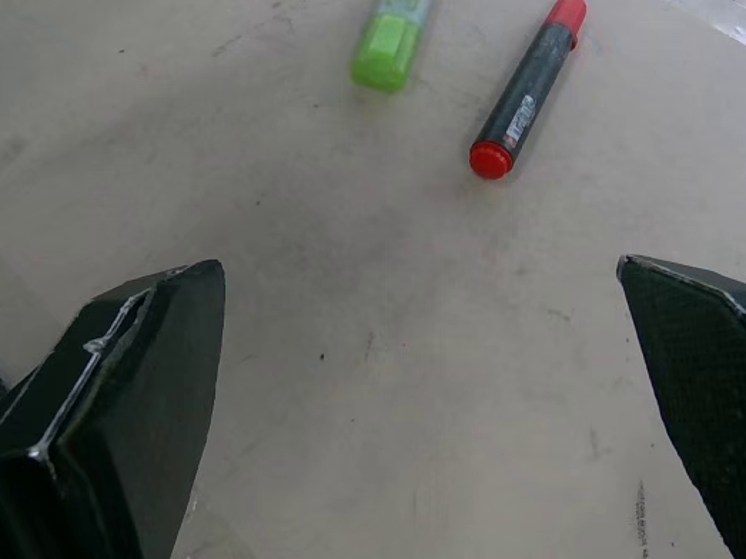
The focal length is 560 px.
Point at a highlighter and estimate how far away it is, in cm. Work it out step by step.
Pixel: (400, 10)
Opposite edges: (377, 3), (427, 19)
Apparent size = sqrt((427 - 377)**2 + (19 - 3)**2) = 52 px
Real size ~ 2.2 cm
Depth = focal length * real size / apparent size = 560 * 2.2 / 52 = 23.7 cm
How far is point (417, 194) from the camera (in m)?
0.202
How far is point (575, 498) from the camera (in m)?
0.156
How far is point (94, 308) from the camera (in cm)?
7.1
